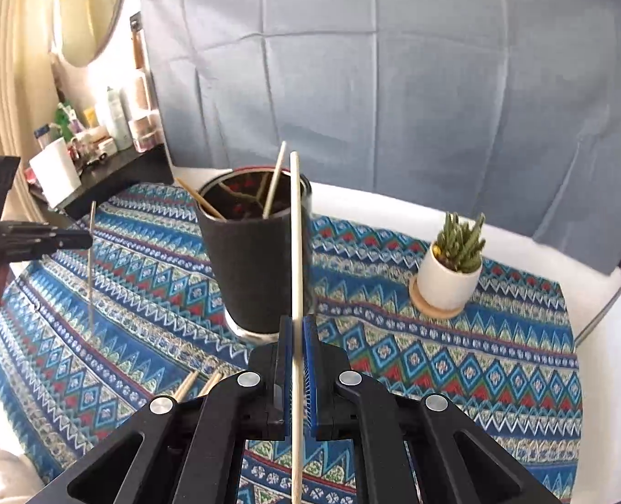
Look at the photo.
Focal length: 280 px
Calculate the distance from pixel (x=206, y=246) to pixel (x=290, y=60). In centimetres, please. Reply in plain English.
My estimate is 38.8 centimeters.
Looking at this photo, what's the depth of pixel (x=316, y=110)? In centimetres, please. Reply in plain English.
47.1 centimeters from the camera.
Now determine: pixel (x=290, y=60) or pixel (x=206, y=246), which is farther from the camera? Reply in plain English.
Pixel (x=290, y=60), by depth.
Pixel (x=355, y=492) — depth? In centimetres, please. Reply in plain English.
Approximately 17.9 centimeters.
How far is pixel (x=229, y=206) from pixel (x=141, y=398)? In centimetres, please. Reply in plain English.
The distance is about 23.8 centimeters.
